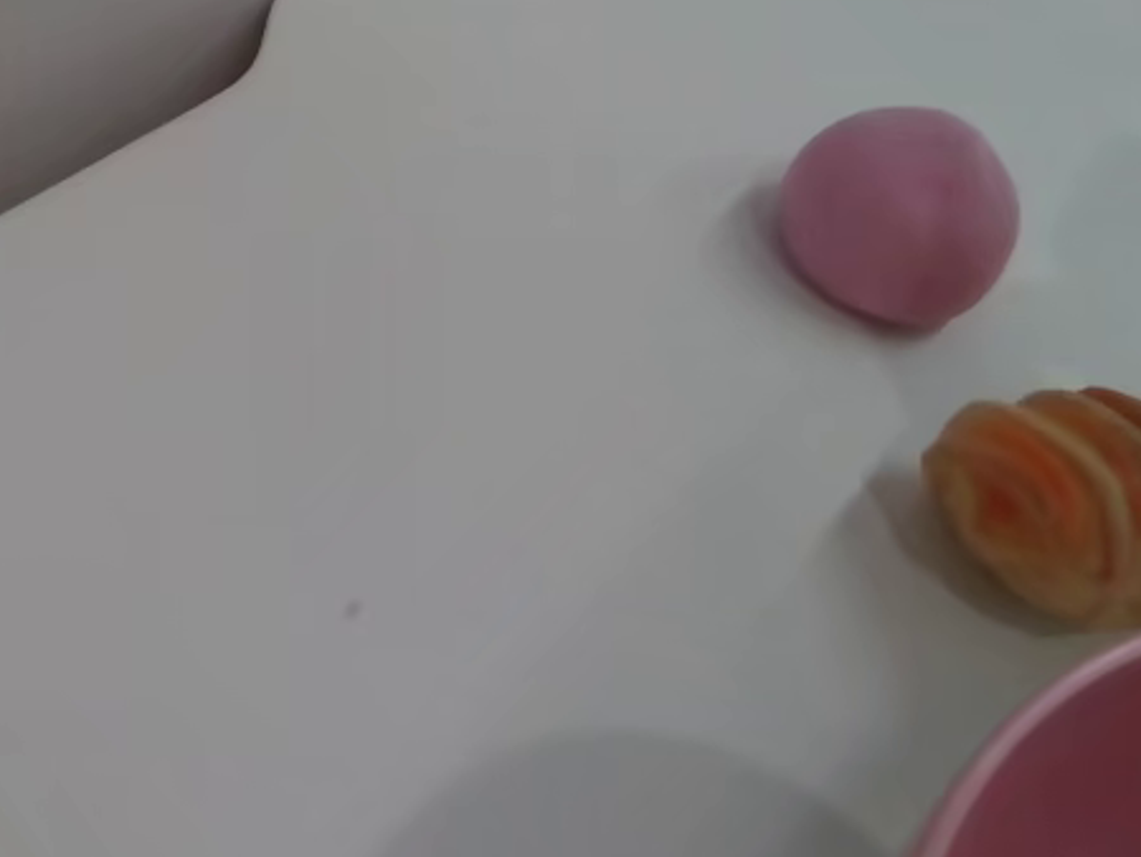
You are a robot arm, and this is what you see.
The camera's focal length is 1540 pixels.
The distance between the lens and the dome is 42.5 centimeters.
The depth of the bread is 36.0 centimeters.
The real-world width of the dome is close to 6.4 centimeters.
